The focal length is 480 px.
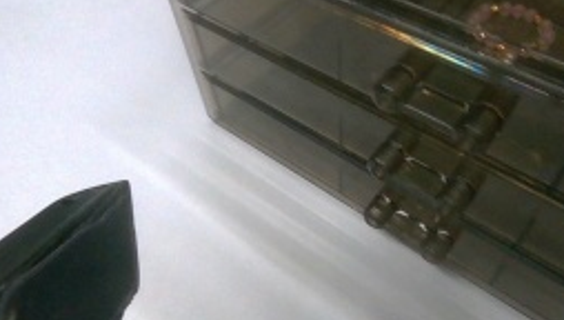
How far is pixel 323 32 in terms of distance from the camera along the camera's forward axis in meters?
0.149

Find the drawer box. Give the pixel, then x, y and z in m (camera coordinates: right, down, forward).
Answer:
[318, 50], at (0.012, -0.035, 0.157)

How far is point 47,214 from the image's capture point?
0.076m

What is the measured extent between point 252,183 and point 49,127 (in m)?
0.116

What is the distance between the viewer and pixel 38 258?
0.066 metres

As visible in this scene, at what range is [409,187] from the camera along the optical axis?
15.7 cm

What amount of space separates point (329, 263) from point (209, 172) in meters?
0.074

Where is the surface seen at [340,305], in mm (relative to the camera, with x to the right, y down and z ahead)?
(23, 57, 187)

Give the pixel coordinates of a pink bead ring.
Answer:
[514,27]

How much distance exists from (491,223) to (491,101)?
0.051m

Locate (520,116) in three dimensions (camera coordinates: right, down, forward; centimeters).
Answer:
(6.1, -1.1, 11.8)

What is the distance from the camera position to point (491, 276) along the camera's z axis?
0.570ft

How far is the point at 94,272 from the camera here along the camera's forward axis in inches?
2.97

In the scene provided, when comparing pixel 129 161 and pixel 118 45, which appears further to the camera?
pixel 118 45

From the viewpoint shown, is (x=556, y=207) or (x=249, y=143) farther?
(x=249, y=143)

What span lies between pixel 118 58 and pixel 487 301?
0.235m

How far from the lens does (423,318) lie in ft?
0.588

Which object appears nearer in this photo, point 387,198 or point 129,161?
point 387,198

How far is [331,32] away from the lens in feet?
0.480
